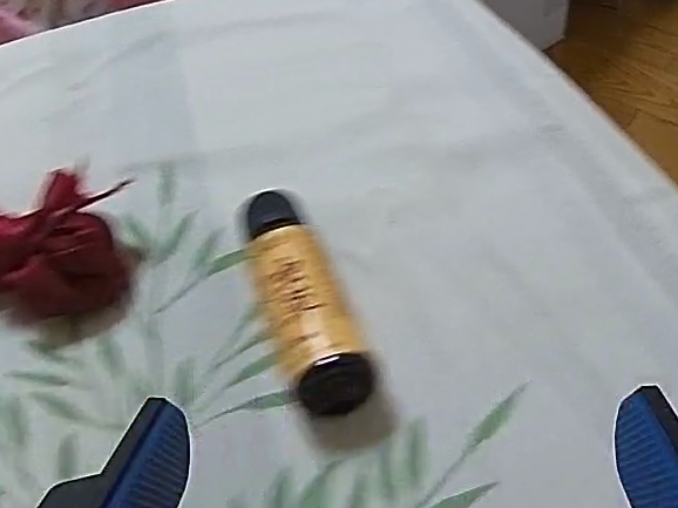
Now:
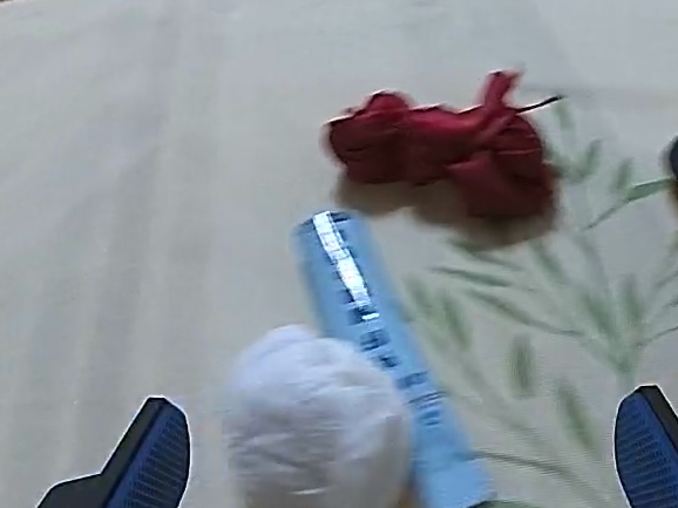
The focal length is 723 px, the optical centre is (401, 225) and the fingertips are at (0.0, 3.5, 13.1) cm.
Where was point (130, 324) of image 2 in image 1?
out of view
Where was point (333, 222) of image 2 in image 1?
out of view
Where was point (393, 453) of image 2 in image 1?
out of view
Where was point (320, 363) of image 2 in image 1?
out of view
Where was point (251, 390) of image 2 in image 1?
out of view
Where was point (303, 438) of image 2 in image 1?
out of view
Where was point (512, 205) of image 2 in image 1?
[76, 303]
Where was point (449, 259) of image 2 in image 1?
[24, 362]
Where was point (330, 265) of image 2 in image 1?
out of view
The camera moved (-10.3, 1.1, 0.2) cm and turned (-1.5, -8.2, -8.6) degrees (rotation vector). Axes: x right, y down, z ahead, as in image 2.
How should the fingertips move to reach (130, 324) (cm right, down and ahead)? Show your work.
Same point in image 1: out of view, so can't triangulate
Depth by eye: about 18.8 cm
Right of the camera: about -7.5 cm
Down from the camera: about 2.7 cm
From the fingertips = (right, down, depth) - fingertips = (-7.5, 2.7, 18.8) - (0.0, 3.5, 13.1) = (-7.5, -0.8, 5.7) cm
Between the fingers? no
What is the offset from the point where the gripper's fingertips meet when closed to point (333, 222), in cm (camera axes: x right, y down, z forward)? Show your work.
Same point in image 1: out of view, so can't triangulate
Depth by eye: about 19.7 cm
Right of the camera = (x - centre x) * depth / focal length = (333 - 401) * 19.7 / 723 = -1.9 cm
Down from the camera = (y - centre y) * depth / focal length = (222 - 225) * 19.7 / 723 = -0.1 cm
From the fingertips = (right, down, depth) - fingertips = (-1.9, -0.1, 19.7) - (0.0, 3.5, 13.1) = (-1.9, -3.6, 6.6) cm
Between the fingers? no
